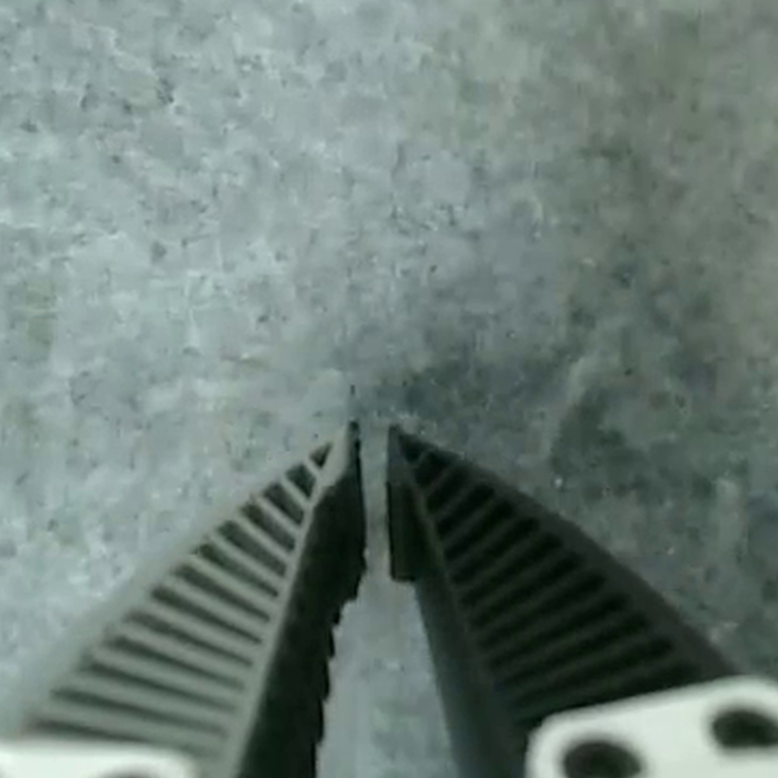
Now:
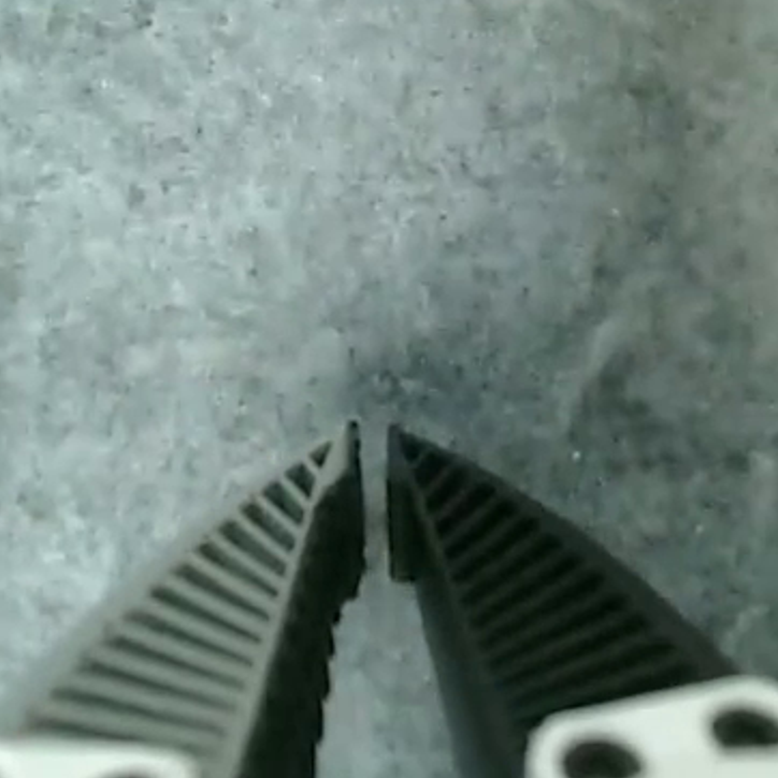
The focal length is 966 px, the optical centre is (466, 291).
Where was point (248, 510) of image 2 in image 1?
on the gripper
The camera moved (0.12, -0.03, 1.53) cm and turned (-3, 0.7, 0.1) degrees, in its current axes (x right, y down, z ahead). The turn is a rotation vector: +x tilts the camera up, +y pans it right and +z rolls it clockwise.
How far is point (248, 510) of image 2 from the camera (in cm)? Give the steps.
In image 1: it moves with the camera, so can't triangulate
Depth ~ 11.0 cm
